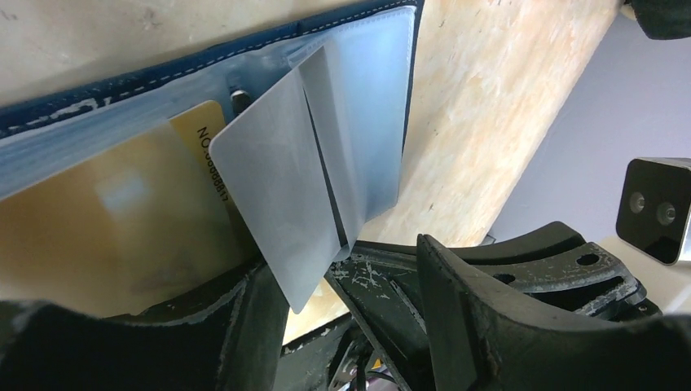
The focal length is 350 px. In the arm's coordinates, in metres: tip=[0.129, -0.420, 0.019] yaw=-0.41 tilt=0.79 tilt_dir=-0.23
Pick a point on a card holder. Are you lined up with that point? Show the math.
Card holder: at (61, 128)
Spot straight below the gripper: (334, 228)
Offset right in the image ~ -0.067 m
Offset up in the image ~ 0.079 m
Image right, in the arm's axes = (cos(yaw), sin(yaw)) = (cos(-0.41), sin(-0.41)) = (0.917, -0.399)
Image up, in the arm's axes = (-sin(yaw), cos(yaw)) = (0.399, 0.917)
Move = offset right * image right + offset up * image up = -0.067 * (0.917, -0.399) + 0.079 * (0.399, 0.917) = (-0.030, 0.099) m
Target = tip + move = (0.129, -0.420) + (-0.030, 0.099) = (0.099, -0.321) m
Distance to move = sqrt((-0.030)**2 + 0.099**2) = 0.103 m
Lined up (within 0.02 m)? 0.103 >= 0.02, so no
